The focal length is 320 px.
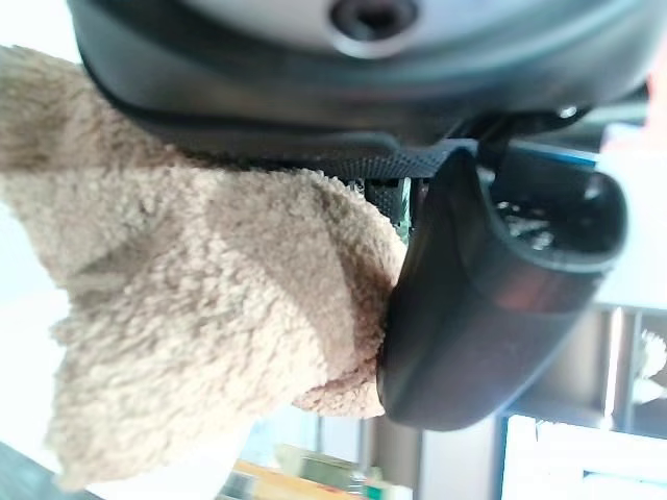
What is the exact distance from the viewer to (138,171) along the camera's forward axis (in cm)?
6.5

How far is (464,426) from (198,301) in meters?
0.07

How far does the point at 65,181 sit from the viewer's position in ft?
0.21

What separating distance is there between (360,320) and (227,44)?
0.06 m

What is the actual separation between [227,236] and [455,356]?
5.2 centimetres

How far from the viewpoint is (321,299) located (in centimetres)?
7.0

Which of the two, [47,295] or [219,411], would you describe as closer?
[219,411]

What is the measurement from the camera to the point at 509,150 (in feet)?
0.17

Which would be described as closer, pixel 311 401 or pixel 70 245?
pixel 70 245

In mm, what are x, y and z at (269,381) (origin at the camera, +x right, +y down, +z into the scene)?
(-17, 25, 68)

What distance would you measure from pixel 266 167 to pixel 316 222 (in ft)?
0.05

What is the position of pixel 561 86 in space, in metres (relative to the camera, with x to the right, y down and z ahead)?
(0.031, -0.026, 0.046)

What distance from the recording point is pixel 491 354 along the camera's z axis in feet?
0.20

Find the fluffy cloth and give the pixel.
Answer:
(198, 313)

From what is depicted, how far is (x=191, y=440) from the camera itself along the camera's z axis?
6.2 centimetres

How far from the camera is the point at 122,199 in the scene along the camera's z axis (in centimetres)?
6.6

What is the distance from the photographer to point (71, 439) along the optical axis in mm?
54

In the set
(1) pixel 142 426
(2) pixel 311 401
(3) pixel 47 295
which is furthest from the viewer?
(3) pixel 47 295
